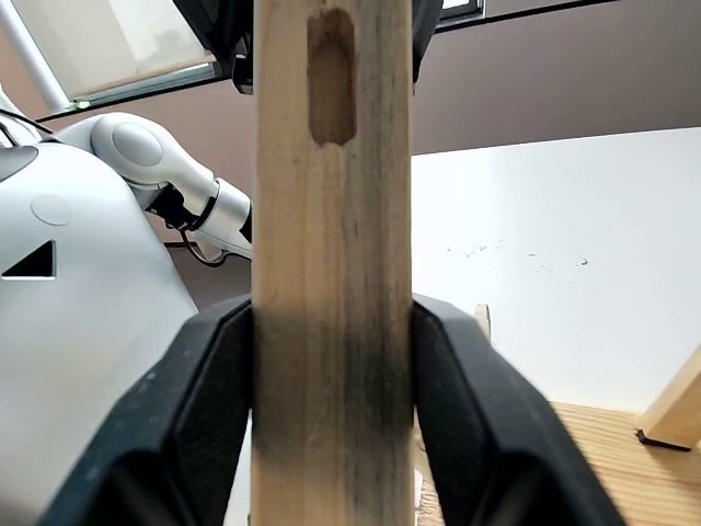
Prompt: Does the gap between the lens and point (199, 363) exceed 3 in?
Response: No.

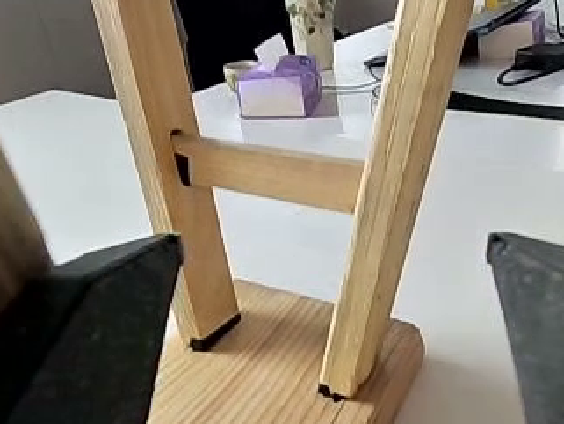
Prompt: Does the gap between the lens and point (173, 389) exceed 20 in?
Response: No.

